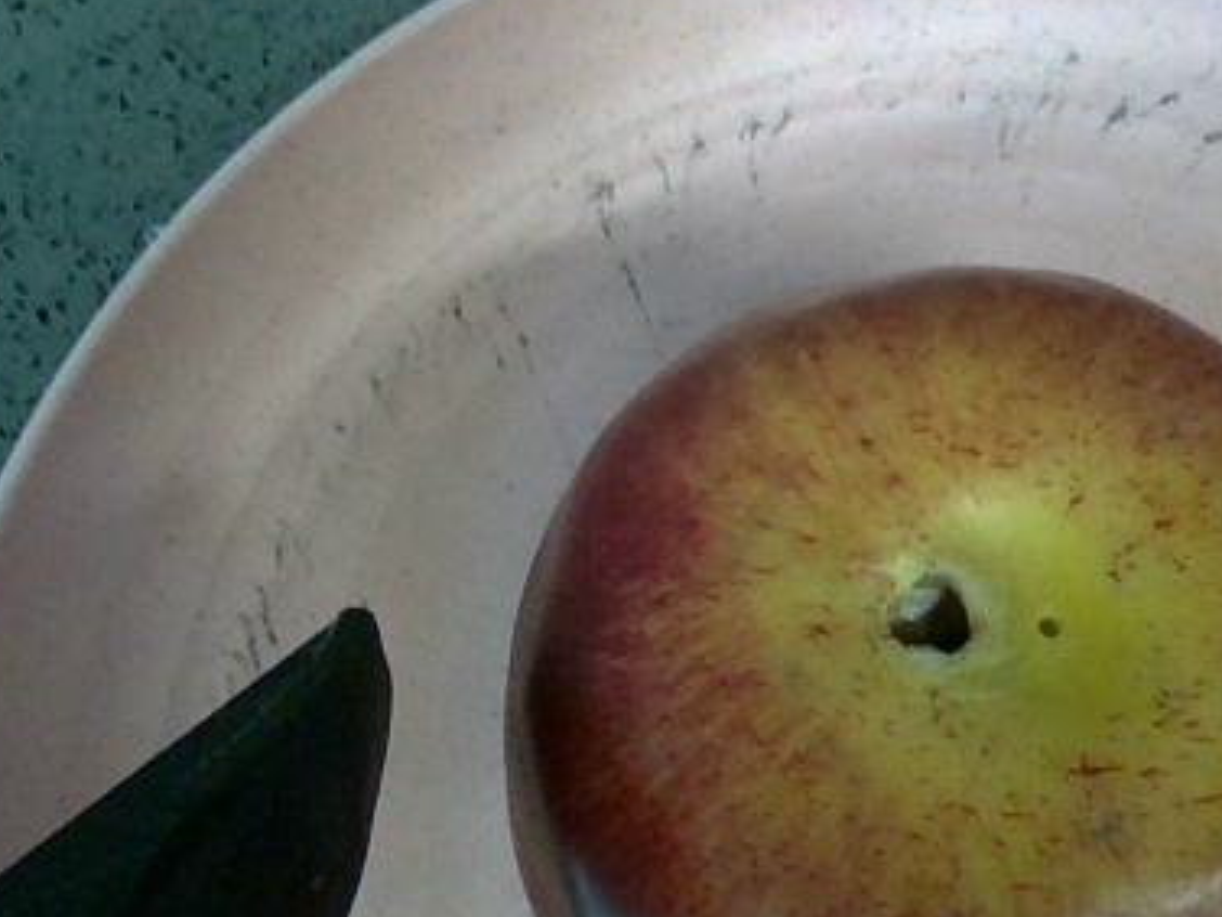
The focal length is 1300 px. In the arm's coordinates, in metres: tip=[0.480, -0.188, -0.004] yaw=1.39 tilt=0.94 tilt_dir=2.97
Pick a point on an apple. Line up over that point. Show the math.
Apple: at (973, 674)
Going straight down, the gripper lands at: (894, 665)
Offset right in the image: about 0.003 m
Offset up in the image: about -0.005 m
Image right, in the arm's axes = (cos(yaw), sin(yaw)) = (cos(1.39), sin(1.39)) = (0.180, 0.984)
Image up, in the arm's axes = (-sin(yaw), cos(yaw)) = (-0.984, 0.180)
Move = offset right * image right + offset up * image up = 0.003 * (0.180, 0.984) + (-0.005) * (-0.984, 0.180) = (0.005, 0.002) m
New position = tip + move = (0.480, -0.188) + (0.005, 0.002) = (0.485, -0.186) m
Length of the move = sqrt(0.005^2 + 0.002^2) = 0.005 m
Lined up to begin with (within 0.02 m)? 0.005 < 0.02, so yes
